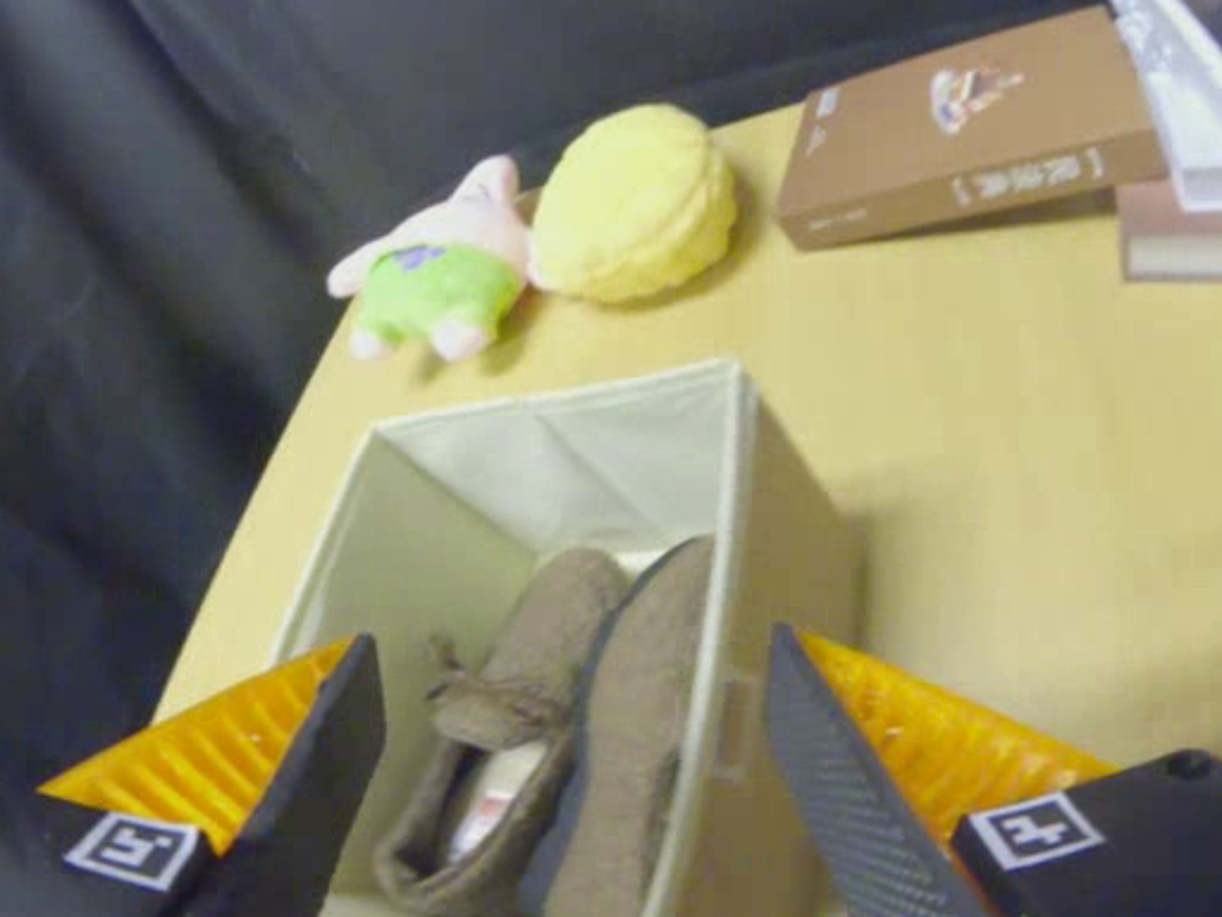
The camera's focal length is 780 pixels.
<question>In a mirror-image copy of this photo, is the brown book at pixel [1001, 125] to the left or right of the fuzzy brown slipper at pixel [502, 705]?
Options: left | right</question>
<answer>left</answer>
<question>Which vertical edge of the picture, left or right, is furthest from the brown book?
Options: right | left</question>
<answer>left</answer>
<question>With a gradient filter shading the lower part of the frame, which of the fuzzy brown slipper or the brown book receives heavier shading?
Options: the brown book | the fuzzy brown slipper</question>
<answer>the fuzzy brown slipper</answer>
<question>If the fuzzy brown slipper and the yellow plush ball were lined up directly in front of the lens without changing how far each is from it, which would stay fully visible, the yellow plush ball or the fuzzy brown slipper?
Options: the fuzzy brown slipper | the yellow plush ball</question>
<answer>the fuzzy brown slipper</answer>
